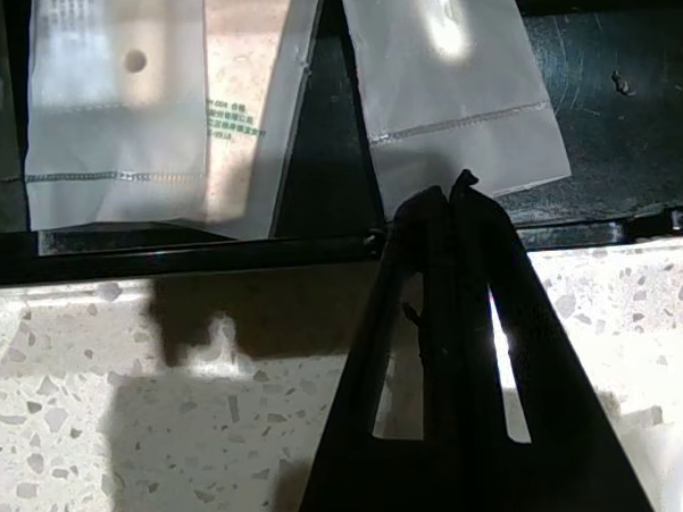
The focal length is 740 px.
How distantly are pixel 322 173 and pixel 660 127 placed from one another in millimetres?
74

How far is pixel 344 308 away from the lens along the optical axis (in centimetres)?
17.1

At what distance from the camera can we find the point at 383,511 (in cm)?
7.6

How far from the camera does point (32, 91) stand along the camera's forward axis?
6.15 inches

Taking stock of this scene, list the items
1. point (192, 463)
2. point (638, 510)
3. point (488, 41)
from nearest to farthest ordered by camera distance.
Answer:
point (638, 510)
point (488, 41)
point (192, 463)

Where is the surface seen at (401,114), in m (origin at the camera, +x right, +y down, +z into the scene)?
(0.012, -0.028, 0.146)

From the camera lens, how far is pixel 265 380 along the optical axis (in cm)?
17.1

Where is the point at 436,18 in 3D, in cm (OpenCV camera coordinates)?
(1.9, -4.7, 14.5)

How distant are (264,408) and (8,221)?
6.7cm

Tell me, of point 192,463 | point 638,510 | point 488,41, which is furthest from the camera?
point 192,463

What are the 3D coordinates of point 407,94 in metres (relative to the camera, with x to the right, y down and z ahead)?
(0.013, -0.032, 0.146)

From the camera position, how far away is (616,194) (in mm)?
157

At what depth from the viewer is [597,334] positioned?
164 millimetres

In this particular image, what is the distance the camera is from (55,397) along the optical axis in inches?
6.91

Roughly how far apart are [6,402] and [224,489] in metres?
0.06

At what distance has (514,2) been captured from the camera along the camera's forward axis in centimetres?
15.2

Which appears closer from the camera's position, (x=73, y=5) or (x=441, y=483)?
(x=441, y=483)

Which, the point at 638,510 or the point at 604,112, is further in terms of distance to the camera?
the point at 604,112

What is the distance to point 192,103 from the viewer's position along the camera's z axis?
0.15m

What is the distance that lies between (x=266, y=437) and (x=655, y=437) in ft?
0.28

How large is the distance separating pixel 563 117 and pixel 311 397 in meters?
0.08

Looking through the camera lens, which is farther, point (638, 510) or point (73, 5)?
point (73, 5)

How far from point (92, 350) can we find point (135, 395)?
0.01 meters
